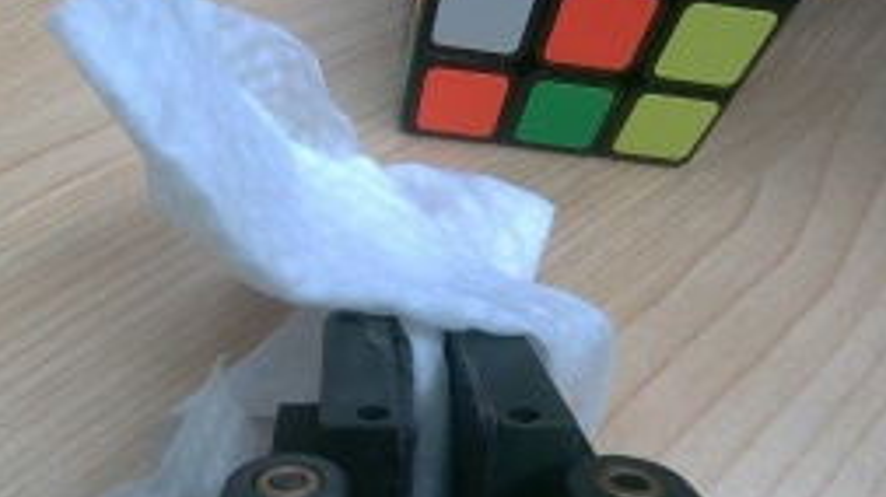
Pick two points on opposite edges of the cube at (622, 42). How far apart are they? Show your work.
Actual span ~ 5.7 cm
Edges: (407, 42), (772, 42)
Apparent span = 772 - 407 = 365 px
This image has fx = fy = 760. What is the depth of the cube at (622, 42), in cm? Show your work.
Depth = focal length * actual span / apparent span = 760 * 5.7 / 365 = 11.9 cm
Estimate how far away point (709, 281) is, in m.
0.133
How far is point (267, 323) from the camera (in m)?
0.122
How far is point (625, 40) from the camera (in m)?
0.121
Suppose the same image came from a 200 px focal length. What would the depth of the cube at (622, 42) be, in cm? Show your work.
Depth = focal length * actual span / apparent span = 200 * 5.7 / 365 = 3.1 cm
